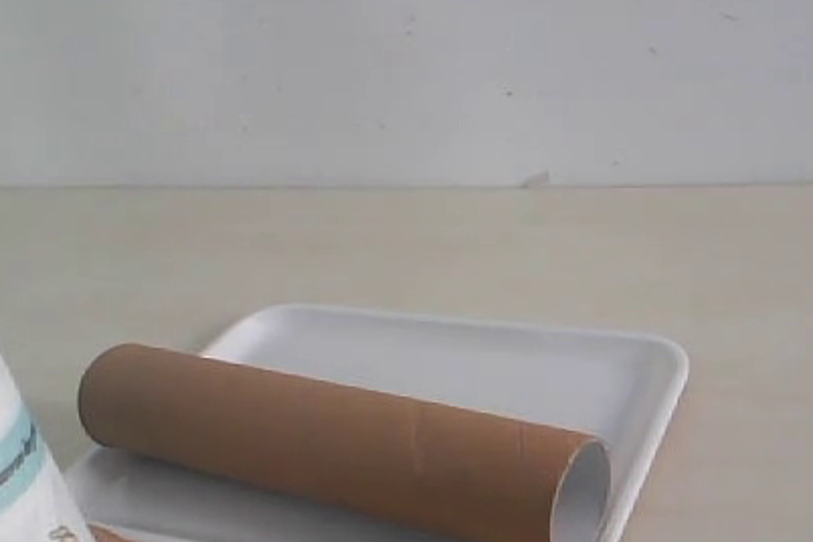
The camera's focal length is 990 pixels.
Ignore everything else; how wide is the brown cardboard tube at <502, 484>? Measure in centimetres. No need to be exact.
5cm
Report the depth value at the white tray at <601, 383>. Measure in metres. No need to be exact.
0.49m
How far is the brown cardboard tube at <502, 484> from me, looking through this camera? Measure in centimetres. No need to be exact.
36cm
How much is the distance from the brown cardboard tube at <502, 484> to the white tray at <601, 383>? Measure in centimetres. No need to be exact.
15cm
